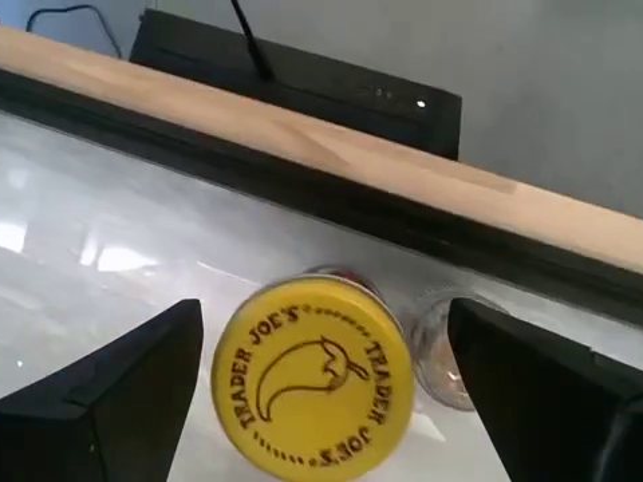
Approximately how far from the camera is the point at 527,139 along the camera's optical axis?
39.12 inches

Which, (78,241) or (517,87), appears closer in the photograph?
(78,241)

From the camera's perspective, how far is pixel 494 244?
197 mm

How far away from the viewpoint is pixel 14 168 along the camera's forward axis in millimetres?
229

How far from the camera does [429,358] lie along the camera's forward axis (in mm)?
182

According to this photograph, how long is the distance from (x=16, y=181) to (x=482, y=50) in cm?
100.7

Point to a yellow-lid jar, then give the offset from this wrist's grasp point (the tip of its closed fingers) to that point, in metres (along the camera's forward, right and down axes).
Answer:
(314, 364), offset (-0.005, -0.004, 0.011)

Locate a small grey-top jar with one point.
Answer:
(441, 351)

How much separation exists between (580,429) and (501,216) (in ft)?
0.46

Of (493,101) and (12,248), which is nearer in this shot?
(12,248)

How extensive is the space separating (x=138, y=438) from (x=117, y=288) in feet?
0.56

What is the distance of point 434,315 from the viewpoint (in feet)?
0.61

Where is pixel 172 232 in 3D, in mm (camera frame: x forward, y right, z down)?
(220, -77, -5)

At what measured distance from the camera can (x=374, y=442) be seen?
0.346 ft

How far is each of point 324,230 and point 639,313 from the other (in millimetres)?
141

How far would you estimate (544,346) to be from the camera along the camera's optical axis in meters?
0.08

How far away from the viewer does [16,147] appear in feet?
0.75

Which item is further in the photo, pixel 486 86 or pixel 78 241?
pixel 486 86

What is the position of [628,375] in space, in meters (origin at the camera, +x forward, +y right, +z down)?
(0.070, 0.046, 0.020)
